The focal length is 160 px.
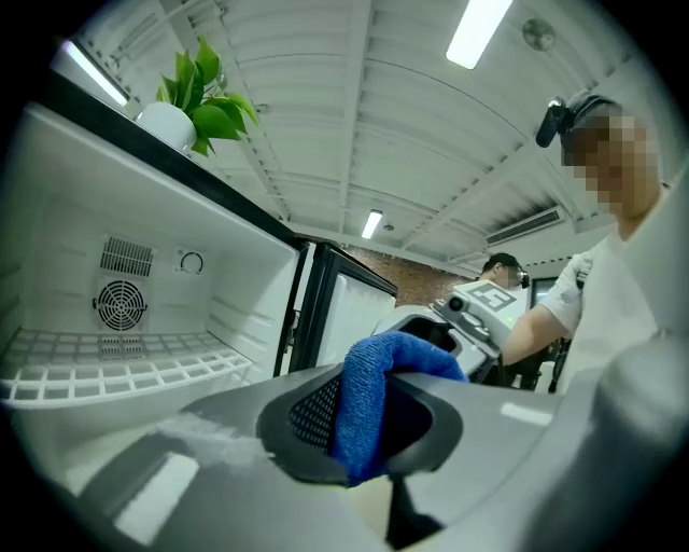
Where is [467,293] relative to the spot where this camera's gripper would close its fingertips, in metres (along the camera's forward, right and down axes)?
(0.066, 0.137, -0.037)

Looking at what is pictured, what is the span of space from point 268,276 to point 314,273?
77mm

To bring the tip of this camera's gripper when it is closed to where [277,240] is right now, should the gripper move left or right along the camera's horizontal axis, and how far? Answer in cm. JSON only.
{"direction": "left", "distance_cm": 10.3}

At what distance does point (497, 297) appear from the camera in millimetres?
157

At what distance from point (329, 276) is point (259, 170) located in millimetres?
3172

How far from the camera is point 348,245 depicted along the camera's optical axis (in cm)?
424.6

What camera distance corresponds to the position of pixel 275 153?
1.95m

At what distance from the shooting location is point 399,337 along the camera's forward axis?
0.284 ft

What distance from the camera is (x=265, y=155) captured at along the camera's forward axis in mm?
1996

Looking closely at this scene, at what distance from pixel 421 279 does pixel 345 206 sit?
2576 mm

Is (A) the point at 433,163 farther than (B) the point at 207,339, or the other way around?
(A) the point at 433,163

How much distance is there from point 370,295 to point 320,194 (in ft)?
9.99

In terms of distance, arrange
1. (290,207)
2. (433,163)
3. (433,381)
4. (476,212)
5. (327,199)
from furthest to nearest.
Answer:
(290,207) → (327,199) → (476,212) → (433,163) → (433,381)

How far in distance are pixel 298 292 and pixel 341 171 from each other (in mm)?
2305

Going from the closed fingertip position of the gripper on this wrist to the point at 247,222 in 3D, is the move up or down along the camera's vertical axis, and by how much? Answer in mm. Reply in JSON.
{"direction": "up", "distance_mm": 114}

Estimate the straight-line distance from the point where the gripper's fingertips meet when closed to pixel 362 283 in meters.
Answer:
0.24

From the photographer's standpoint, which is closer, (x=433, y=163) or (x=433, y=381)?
(x=433, y=381)

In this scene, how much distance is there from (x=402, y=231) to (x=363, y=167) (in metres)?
1.86

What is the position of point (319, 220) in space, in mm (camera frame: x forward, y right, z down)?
(3863, -775, -1491)

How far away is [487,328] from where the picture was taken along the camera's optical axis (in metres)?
0.14

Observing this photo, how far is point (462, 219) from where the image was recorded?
240.0 cm

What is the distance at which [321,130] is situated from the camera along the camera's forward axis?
1.49 meters

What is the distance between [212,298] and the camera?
0.28 meters

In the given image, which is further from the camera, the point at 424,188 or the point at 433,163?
the point at 424,188

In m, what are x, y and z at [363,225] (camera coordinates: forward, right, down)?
(3.719, 0.305, -1.289)

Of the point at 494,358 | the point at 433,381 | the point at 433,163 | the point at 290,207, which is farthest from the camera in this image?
the point at 290,207

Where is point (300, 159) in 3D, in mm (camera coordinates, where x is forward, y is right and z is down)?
(2020, -730, -1794)
